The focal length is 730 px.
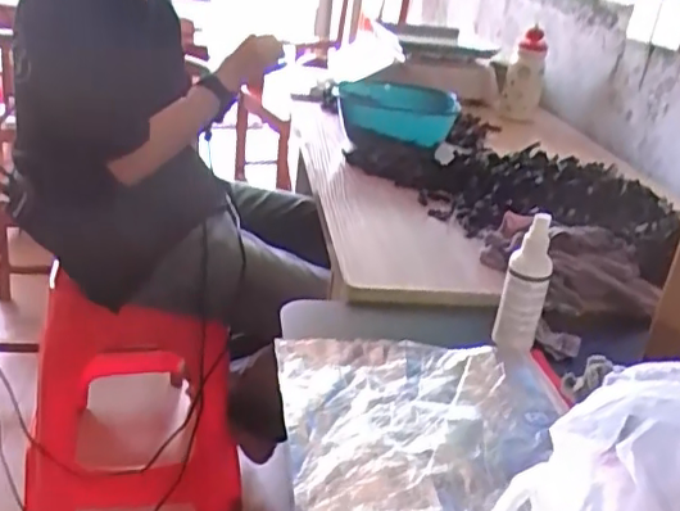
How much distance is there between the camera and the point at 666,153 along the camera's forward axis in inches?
51.17

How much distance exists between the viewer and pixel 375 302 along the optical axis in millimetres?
742

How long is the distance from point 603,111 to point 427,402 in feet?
3.579

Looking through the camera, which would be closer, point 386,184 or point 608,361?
point 608,361

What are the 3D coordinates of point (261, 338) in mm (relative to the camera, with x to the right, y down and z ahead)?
(-150, 158, 1385)

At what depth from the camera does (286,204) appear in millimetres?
1493

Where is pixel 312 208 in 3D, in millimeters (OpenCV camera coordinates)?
(-57, -96, 1488)

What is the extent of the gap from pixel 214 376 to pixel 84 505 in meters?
0.322

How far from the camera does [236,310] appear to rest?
4.306ft

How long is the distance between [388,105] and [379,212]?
22.0 centimetres

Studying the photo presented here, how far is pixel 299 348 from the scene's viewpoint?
0.632 m

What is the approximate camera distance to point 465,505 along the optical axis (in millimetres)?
493

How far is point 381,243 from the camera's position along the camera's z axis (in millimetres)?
967

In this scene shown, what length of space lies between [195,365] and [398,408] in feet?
2.563

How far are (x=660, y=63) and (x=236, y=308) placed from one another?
0.897 meters

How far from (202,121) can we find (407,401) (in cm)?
84.2

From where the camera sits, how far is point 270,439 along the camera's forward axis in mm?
1468

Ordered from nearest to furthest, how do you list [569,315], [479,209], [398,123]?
[569,315], [479,209], [398,123]

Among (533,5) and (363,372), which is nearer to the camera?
(363,372)

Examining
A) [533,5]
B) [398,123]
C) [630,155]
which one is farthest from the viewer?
[533,5]

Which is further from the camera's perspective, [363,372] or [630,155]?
[630,155]

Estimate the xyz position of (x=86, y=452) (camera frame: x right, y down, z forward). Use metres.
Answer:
(-0.572, 0.444, 1.639)

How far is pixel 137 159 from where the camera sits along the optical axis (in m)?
1.172
